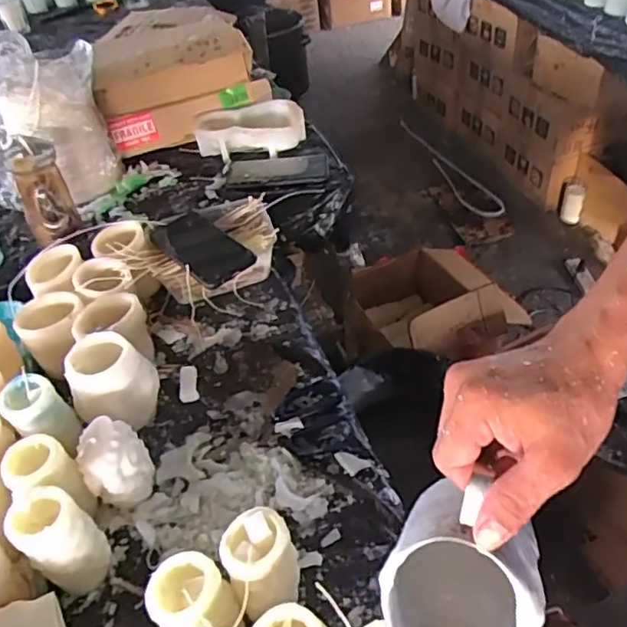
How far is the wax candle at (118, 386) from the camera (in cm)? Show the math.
Endpoints: (113, 331), (113, 419)
Actual size: about 9.4 cm
Size in the image = 419 - 331 = 88 px
Focal length: about 590 px
Depth = focal length * actual size / size in the image = 590 * 9.4 / 88 = 63.0 cm
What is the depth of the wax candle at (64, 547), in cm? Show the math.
Endpoints: (13, 498), (100, 585)
Actual size: about 10.7 cm
Size in the image = sqrt((100 - 13)^2 + (585 - 498)^2) = 123 px
Depth = focal length * actual size / size in the image = 590 * 10.7 / 123 = 51.3 cm
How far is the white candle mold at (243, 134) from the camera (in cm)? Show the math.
Endpoints: (196, 144), (305, 121)
Actual size: about 18.6 cm
Size in the image = sqrt((305 - 196)^2 + (144 - 121)^2) = 111 px
Depth = focal length * actual size / size in the image = 590 * 18.6 / 111 = 98.9 cm
